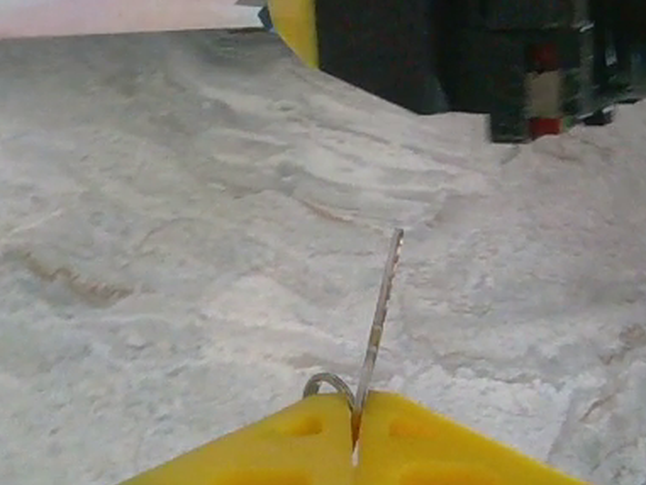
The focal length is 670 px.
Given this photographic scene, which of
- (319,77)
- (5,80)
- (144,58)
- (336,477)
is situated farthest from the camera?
(319,77)

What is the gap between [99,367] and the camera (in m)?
0.187

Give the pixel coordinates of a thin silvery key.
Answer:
(380,312)

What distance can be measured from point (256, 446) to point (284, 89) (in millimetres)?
198

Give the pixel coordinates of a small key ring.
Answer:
[324, 379]

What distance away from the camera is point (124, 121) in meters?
0.211

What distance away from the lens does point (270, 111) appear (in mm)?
250

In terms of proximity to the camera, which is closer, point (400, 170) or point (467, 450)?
point (467, 450)

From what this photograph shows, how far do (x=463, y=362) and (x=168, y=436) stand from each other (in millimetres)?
131

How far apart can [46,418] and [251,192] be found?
0.318 feet

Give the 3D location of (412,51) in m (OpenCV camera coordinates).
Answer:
(0.021, -0.045, 0.153)

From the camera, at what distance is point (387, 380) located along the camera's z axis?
24.9cm

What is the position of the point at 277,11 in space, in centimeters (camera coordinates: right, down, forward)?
(-1.2, -6.2, 17.4)

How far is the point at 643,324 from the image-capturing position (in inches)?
14.75

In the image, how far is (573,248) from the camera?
0.353 metres

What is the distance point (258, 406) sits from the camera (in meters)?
0.214

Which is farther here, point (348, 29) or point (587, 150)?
point (587, 150)

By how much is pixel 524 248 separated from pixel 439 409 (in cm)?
10.4

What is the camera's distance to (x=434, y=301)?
276 mm
